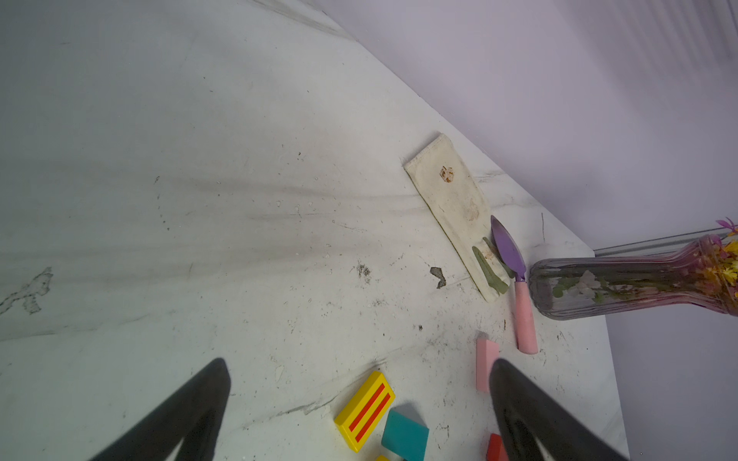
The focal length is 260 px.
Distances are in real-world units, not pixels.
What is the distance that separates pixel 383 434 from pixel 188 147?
0.312 metres

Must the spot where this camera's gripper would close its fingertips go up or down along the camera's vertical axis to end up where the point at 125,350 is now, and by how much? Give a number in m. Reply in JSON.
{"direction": "down", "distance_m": 0.027}

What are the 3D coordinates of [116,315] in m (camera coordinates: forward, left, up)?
(0.177, 0.168, -0.057)

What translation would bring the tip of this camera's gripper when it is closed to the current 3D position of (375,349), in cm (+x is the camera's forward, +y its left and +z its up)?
(18.2, -1.4, -7.0)

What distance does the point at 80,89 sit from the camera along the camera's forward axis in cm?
19.8

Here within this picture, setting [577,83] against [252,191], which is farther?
[577,83]

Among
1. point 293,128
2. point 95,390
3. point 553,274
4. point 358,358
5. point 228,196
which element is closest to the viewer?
point 95,390

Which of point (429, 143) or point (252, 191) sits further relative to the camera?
point (429, 143)

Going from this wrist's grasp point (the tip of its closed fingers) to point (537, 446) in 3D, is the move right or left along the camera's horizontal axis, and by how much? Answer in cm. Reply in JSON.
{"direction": "right", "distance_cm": 5.4}

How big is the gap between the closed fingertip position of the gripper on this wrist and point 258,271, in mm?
168

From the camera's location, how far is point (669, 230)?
1.997 feet

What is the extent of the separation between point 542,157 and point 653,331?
0.501m

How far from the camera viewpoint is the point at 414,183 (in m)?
0.371

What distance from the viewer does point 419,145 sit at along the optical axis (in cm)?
40.7

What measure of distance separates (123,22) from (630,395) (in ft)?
3.442

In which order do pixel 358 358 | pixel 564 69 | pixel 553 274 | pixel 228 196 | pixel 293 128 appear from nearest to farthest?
pixel 228 196 → pixel 358 358 → pixel 293 128 → pixel 564 69 → pixel 553 274

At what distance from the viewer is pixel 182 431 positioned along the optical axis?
2.81 inches

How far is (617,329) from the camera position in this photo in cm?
66.4

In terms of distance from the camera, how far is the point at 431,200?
37.8 centimetres

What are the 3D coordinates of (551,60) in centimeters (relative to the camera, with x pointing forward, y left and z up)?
(37.9, -27.6, 22.7)

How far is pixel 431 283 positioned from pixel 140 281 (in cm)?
29.7

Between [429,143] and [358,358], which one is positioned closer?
[358,358]

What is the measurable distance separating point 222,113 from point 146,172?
0.086 m

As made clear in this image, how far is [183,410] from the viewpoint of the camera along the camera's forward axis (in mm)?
72

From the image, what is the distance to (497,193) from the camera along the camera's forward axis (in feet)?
1.652

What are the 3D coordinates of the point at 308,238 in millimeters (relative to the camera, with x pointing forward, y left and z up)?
(267, 55, -11)

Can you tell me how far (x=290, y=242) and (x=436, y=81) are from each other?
35.8 centimetres
